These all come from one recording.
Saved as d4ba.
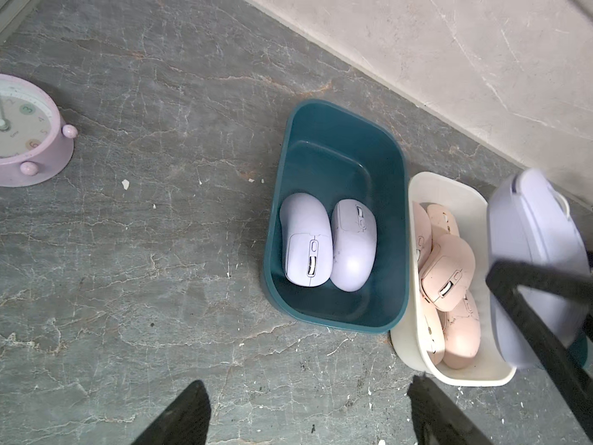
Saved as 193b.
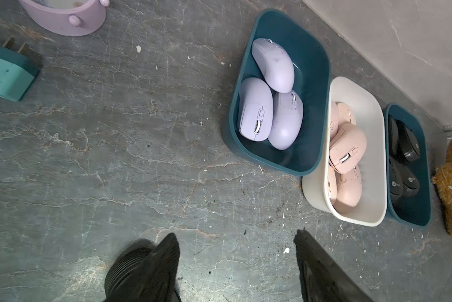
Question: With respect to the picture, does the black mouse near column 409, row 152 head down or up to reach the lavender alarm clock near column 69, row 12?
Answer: up

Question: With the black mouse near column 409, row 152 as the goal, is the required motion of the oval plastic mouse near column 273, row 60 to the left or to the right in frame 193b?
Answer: right

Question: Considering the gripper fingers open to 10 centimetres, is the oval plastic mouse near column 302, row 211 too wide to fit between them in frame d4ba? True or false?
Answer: false

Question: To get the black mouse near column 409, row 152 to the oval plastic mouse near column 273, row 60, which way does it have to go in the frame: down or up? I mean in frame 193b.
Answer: up

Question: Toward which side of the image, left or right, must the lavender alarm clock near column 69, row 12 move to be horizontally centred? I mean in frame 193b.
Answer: right

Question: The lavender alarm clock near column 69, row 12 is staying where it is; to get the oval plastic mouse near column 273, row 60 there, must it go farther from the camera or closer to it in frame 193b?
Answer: closer

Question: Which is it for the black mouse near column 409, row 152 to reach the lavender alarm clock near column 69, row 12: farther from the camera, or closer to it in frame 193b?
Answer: closer

